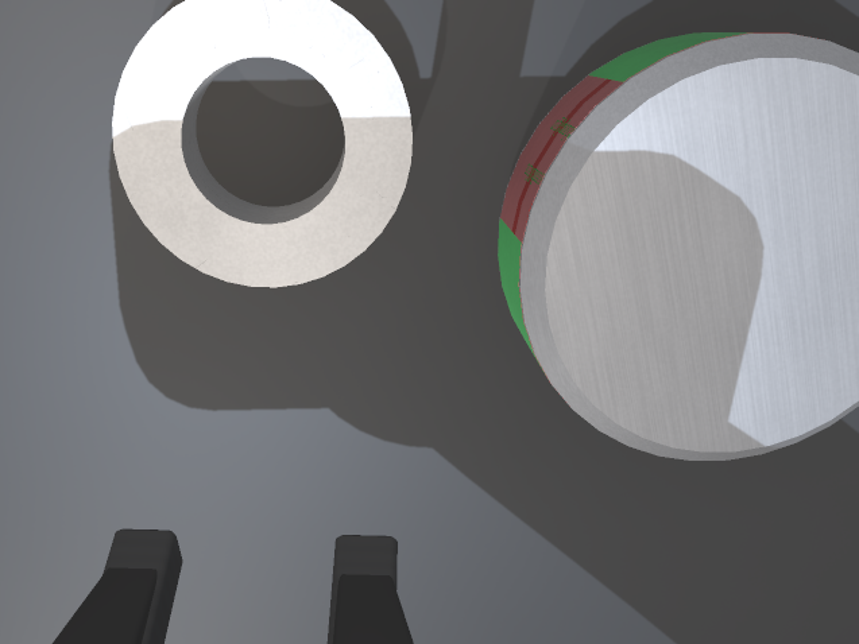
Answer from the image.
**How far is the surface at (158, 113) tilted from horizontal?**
About 0 degrees

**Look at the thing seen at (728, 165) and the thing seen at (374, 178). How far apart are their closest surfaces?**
About 0.9 inches

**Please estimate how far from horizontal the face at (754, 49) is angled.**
About 45 degrees

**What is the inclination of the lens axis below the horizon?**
About 71 degrees

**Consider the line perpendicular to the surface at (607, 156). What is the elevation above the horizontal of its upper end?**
About 90 degrees

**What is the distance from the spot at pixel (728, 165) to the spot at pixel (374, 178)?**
About 2.6 inches

